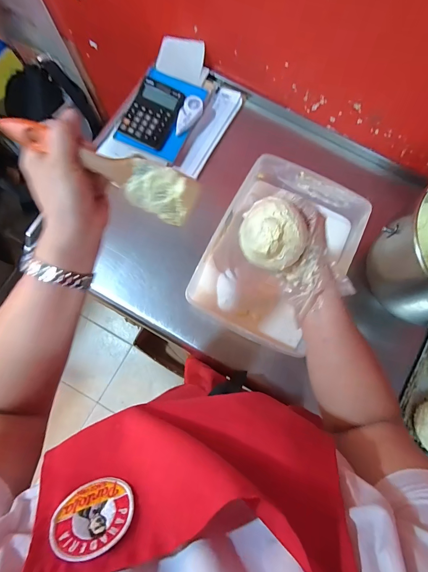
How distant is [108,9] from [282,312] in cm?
88.3

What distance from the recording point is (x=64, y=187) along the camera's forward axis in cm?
28.3

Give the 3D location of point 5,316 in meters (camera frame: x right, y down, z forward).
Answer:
(-0.214, 0.034, 0.300)

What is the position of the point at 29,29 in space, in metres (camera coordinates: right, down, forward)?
(-0.539, -0.742, 0.898)

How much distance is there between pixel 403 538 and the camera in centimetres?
16.5

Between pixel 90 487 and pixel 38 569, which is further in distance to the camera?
pixel 90 487

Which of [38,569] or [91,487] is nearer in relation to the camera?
[38,569]

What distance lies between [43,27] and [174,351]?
99.4 cm

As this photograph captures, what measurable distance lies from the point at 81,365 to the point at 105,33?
3.993ft

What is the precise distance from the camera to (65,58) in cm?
95.3

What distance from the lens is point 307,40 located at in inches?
23.07

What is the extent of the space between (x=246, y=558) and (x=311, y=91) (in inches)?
30.44

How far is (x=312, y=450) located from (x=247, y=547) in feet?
0.26

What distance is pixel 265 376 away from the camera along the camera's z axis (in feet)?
1.97

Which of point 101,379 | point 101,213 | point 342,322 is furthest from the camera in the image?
point 101,379

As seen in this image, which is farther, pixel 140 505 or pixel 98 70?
pixel 98 70

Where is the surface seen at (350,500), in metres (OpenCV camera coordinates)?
(0.094, 0.148, 0.190)

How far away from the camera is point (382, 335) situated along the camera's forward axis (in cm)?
73.2

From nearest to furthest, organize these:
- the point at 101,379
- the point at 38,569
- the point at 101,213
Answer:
1. the point at 38,569
2. the point at 101,213
3. the point at 101,379

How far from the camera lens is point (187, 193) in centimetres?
34.1

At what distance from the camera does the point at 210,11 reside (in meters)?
0.64

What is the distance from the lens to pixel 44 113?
1.05 meters

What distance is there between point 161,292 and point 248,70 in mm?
535
